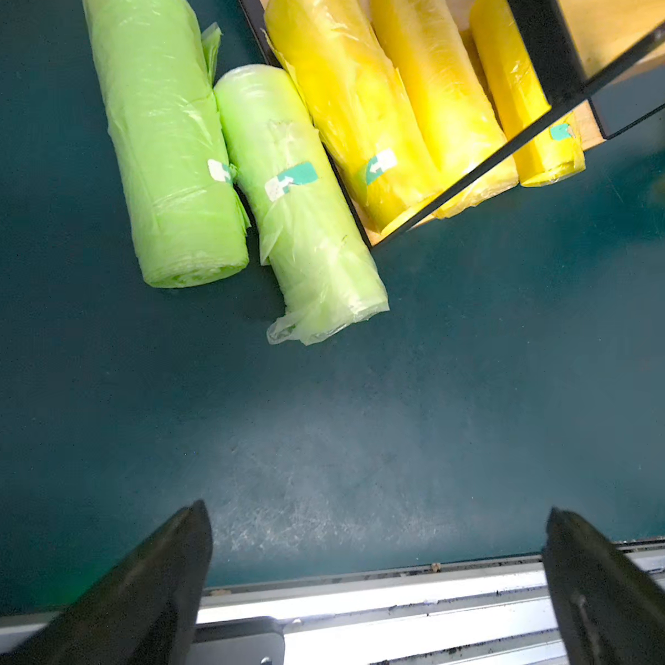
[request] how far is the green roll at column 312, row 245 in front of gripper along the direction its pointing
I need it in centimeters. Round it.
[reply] Along the tool axis, the green roll at column 312, row 245 sits beyond the tool tip by 13cm.
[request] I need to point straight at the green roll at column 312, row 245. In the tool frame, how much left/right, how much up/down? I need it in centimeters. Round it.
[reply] The alignment correction needed for the green roll at column 312, row 245 in gripper coordinates is 3cm to the left and 3cm up.
